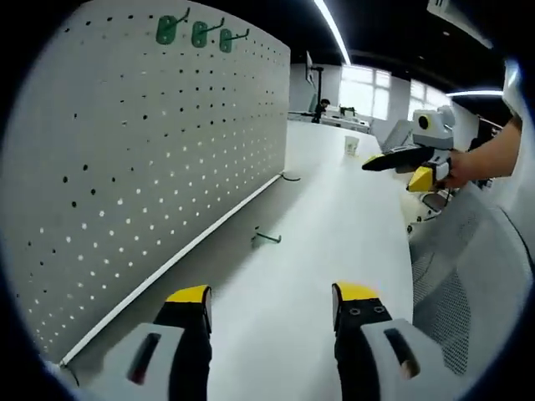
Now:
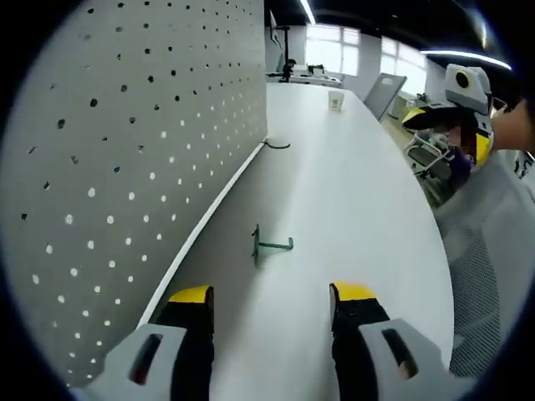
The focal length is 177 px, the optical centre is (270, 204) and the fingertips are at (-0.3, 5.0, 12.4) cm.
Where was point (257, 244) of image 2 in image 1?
[256, 233]
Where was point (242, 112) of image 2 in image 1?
[261, 145]
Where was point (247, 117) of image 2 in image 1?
[265, 149]
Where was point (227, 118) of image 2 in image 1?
[246, 148]
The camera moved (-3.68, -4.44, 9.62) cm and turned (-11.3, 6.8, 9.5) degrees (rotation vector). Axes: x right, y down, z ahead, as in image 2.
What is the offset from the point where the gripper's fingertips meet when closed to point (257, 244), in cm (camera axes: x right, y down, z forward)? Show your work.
Same point in image 1: (256, 233)
Lens distortion: small
Without the rotation = (256, 233) rotated by (11.3, -6.8, -9.5) degrees = (237, 202)
Shift in y = 202 - 244 = -42 px
Pixels from centre = 202 - 204 = -2 px
Depth = (focal length * move down - pixels from centre * move ahead) / shift = (177 * (-4.44) - (-2) * 9.62) / (-42) = (-785.88 - (-19.24)) / (-42) = -766.64 / (-42) = 18.3 cm
Right of the camera ≈ -1.4 cm
Down from the camera ≈ 4.3 cm
From the fingertips = (right, down, depth) - fingertips = (-1.4, 4.3, 18.3) - (-0.3, 5.0, 12.4) = (-1.1, -0.7, 5.9) cm
Between the fingers? no
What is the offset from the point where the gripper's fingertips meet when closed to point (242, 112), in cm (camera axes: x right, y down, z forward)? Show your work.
Same point in image 1: (261, 145)
Lens distortion: too large to triangulate
Depth by eye ≈ 24.9 cm
Right of the camera ≈ -4.3 cm
Down from the camera ≈ -14.4 cm
From the fingertips = (right, down, depth) - fingertips = (-4.3, -14.4, 24.9) - (-0.3, 5.0, 12.4) = (-4.0, -19.4, 12.5) cm
Between the fingers? no
